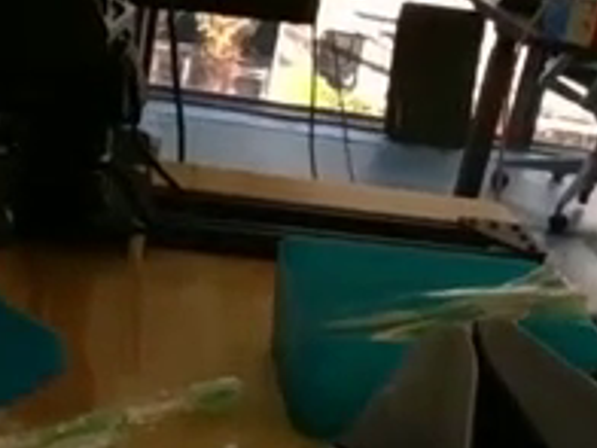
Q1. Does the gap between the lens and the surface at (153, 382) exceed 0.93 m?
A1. No

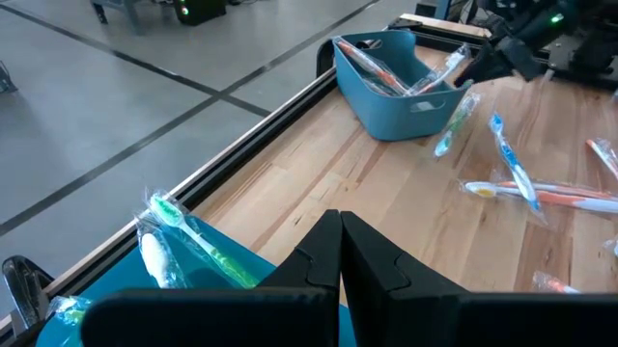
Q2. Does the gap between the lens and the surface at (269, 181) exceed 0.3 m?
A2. Yes

